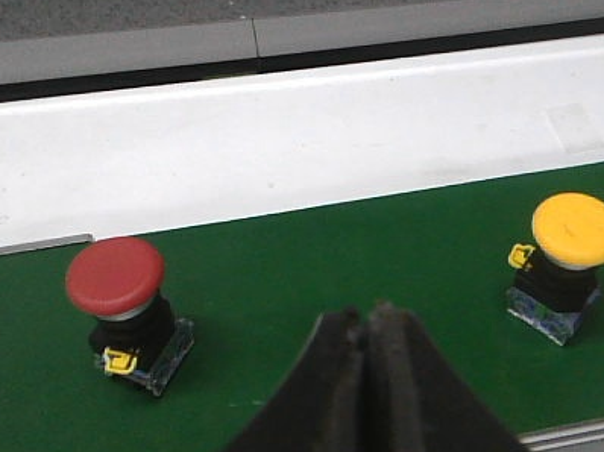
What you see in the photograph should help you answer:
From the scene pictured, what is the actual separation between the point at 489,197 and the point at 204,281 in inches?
6.38

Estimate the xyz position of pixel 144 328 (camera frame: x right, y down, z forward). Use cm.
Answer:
(-6.8, 4.4, 33.5)

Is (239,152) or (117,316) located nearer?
(117,316)

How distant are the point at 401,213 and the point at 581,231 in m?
0.116

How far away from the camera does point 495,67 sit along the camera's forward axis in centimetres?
57.2

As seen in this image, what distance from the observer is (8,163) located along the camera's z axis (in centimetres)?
54.7

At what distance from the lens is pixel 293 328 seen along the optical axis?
0.373 meters

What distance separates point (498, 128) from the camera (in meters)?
0.533

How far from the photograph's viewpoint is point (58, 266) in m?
0.406

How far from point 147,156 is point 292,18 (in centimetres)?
14.8

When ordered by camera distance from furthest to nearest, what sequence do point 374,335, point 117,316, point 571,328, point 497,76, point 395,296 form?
1. point 497,76
2. point 395,296
3. point 571,328
4. point 117,316
5. point 374,335

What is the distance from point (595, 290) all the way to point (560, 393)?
61 millimetres

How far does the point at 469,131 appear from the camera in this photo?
533 mm

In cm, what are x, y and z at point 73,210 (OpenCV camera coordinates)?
(-15.2, -1.1, 51.6)

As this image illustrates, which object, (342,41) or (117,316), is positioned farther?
(342,41)

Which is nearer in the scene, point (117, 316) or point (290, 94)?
point (117, 316)

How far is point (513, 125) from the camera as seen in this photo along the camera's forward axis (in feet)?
1.753

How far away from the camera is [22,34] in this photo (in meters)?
0.538

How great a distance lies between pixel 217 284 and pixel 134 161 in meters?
0.183

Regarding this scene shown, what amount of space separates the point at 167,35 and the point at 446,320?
0.320 meters

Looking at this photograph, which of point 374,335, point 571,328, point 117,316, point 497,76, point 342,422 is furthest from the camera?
point 497,76

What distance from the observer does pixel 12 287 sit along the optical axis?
401 millimetres

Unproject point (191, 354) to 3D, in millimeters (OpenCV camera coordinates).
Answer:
(-53, 62, 369)
